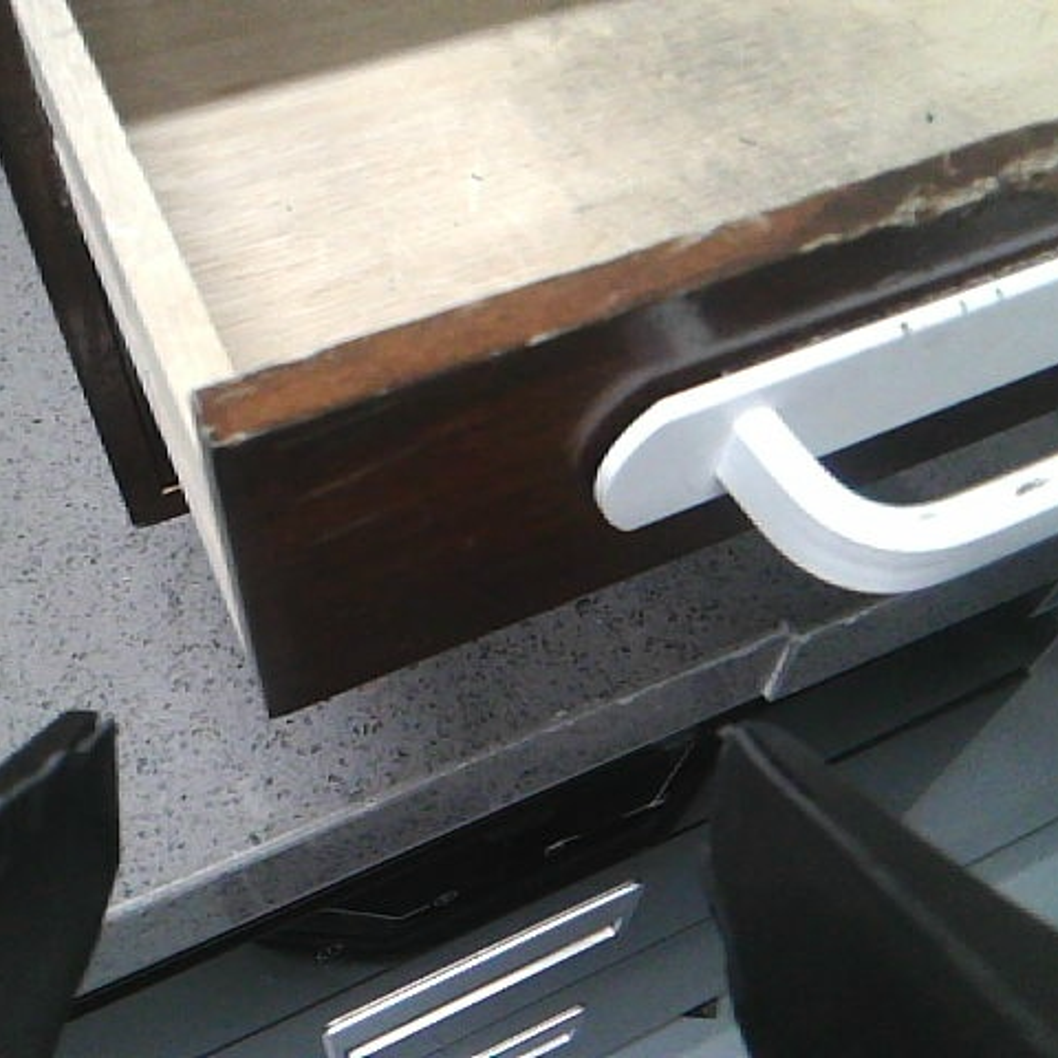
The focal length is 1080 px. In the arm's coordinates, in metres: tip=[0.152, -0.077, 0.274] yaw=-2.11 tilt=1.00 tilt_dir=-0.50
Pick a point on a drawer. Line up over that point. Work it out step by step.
Drawer: at (441, 472)
Going straight down, the gripper lands: below the picture
Gap right in the picture: about 0.003 m
Gap up in the picture: about 0.049 m
Picture right, in the arm's axes = (cos(yaw), sin(yaw)) = (cos(-2.11), sin(-2.11)) = (-0.513, -0.858)
Picture up, in the arm's axes = (-sin(yaw), cos(yaw)) = (0.858, -0.513)
Move = gap right * picture right + gap up * picture up = 0.003 * (-0.513, -0.858) + 0.049 * (0.858, -0.513) = (0.041, -0.028) m
Goal = tip + move = (0.152, -0.077) + (0.041, -0.028) = (0.193, -0.105) m
Length of the move = sqrt(0.041^2 + (-0.028)^2) = 0.050 m
Lined up already (within 0.02 m)? 0.050 >= 0.02, so no
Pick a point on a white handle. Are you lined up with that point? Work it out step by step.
White handle: at (821, 516)
Going straight down, the gripper lands: below the picture
Gap right in the picture: about 0.055 m
Gap up in the picture: about 0.044 m
Picture right, in the arm's axes = (cos(yaw), sin(yaw)) = (cos(-2.11), sin(-2.11)) = (-0.513, -0.858)
Picture up, in the arm's axes = (-sin(yaw), cos(yaw)) = (0.858, -0.513)
Move = gap right * picture right + gap up * picture up = 0.055 * (-0.513, -0.858) + 0.044 * (0.858, -0.513) = (0.010, -0.070) m
Goal = tip + move = (0.152, -0.077) + (0.010, -0.070) = (0.162, -0.147) m
Length of the move = sqrt(0.010^2 + (-0.070)^2) = 0.071 m
Lined up (within 0.02 m)? 0.071 >= 0.02, so no
